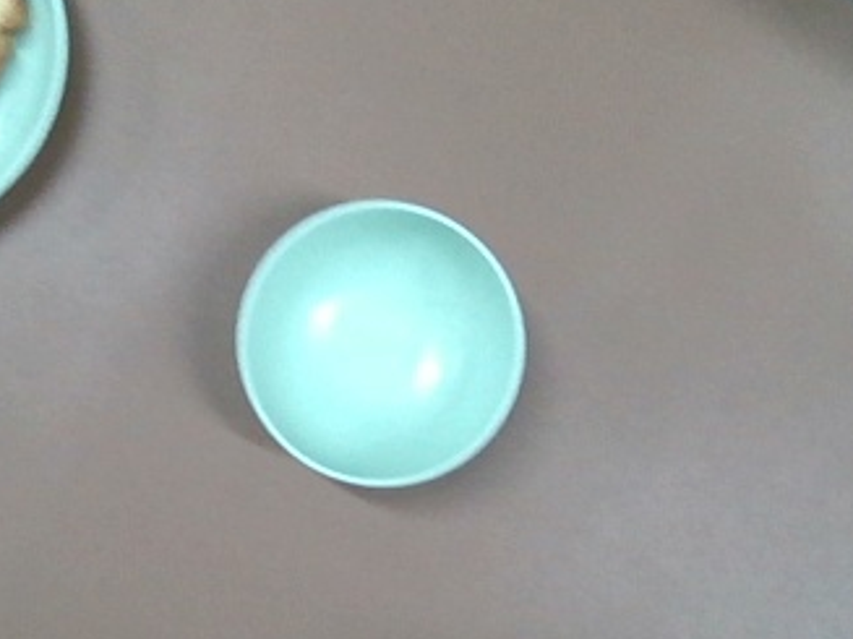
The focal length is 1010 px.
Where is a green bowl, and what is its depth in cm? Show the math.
Position in the image: (379, 319)
Edges: (238, 344), (525, 344)
Size in pixels = 525 - 238 = 287 px
Real size ≈ 13.6 cm
Depth = focal length * real size / size in pixels = 1010 * 13.6 / 287 = 47.9 cm
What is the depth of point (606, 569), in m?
0.537
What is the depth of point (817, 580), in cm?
54.1
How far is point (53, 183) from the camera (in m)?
0.528
